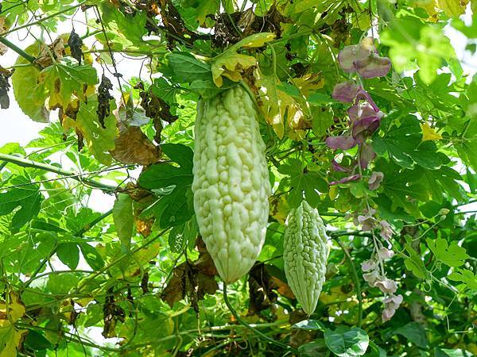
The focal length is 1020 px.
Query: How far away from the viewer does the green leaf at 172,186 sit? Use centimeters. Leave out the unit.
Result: 138.6
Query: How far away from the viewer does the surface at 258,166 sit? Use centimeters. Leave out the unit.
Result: 100.6
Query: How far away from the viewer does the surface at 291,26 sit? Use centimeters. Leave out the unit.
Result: 130.7
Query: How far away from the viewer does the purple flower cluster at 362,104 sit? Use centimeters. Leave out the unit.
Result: 109.9
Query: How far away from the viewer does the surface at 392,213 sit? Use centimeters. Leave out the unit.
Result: 132.2
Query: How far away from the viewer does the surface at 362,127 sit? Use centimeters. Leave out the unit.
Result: 109.6
